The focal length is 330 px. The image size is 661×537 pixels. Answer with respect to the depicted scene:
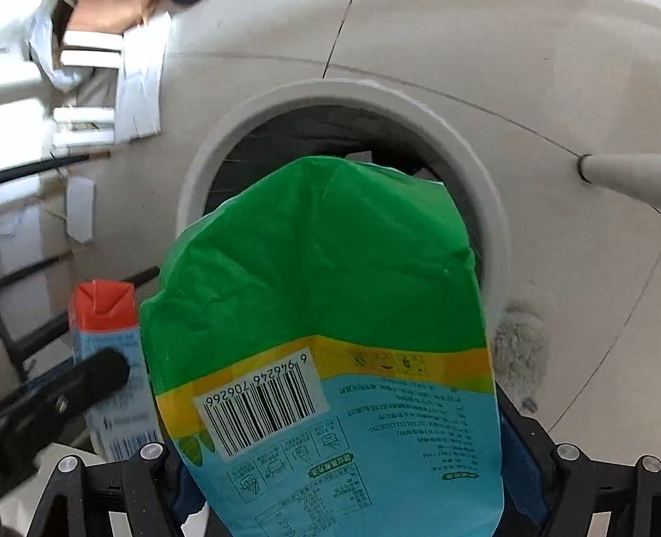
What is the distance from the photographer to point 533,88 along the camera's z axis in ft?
0.87

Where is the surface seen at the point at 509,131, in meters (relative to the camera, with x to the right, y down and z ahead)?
(0.187, -0.152, 0.293)

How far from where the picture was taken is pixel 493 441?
71 mm

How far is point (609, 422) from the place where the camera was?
1.112 ft

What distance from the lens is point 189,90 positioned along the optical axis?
385mm

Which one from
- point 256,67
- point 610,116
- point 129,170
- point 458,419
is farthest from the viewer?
point 129,170

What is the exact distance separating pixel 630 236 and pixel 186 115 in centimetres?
60.3

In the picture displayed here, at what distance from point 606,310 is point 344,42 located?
1.503ft

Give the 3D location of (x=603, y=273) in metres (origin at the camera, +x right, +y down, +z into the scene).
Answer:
(0.328, -0.002, 0.296)

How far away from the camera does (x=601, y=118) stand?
0.24m

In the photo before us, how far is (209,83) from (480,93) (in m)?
0.34

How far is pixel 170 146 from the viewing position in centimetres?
42.2

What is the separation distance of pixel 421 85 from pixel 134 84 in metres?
0.44

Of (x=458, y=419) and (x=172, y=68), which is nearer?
(x=458, y=419)

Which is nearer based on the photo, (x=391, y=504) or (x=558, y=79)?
(x=391, y=504)

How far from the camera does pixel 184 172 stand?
42.7 centimetres

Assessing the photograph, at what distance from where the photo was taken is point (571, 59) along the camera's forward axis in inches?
9.26
